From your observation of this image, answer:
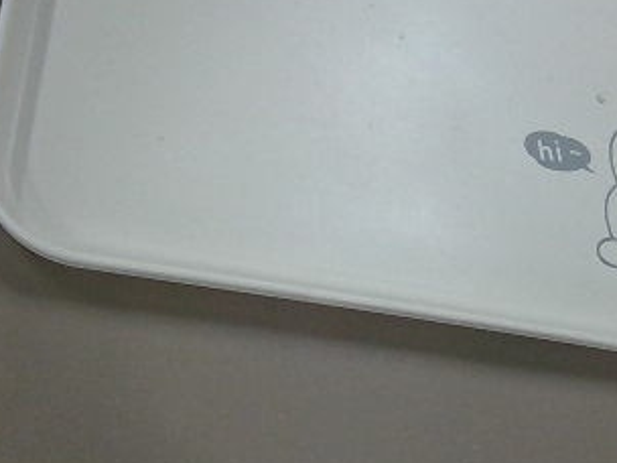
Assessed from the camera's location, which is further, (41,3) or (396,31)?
(396,31)

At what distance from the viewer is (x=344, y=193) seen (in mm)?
322

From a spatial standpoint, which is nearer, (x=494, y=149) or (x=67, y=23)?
(x=67, y=23)

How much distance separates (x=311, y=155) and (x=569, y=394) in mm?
121

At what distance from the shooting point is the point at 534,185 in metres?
0.349

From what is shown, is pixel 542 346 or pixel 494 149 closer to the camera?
pixel 542 346

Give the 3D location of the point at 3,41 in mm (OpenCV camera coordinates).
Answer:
(-95, -59, 296)

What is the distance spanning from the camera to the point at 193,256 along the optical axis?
0.296 m

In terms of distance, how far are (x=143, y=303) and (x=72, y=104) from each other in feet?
0.227

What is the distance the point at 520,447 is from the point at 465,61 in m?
0.147

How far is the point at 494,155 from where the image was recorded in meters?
0.349

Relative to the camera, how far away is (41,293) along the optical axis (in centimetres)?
27.8

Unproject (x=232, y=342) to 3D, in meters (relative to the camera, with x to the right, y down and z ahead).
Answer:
(-0.024, 0.034, 0.291)

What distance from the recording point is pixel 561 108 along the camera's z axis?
0.368 meters

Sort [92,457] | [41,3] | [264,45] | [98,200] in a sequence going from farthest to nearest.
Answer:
[264,45]
[41,3]
[98,200]
[92,457]

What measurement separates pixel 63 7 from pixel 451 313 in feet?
0.535

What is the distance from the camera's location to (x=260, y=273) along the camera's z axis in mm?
301

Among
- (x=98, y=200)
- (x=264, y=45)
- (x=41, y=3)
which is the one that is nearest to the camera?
(x=98, y=200)

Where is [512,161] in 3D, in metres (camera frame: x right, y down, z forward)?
(0.075, -0.026, 0.351)

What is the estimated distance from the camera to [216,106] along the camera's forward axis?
320 millimetres

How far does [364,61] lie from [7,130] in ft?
0.424

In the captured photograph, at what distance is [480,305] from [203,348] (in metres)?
0.098

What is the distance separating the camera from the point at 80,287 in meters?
0.283
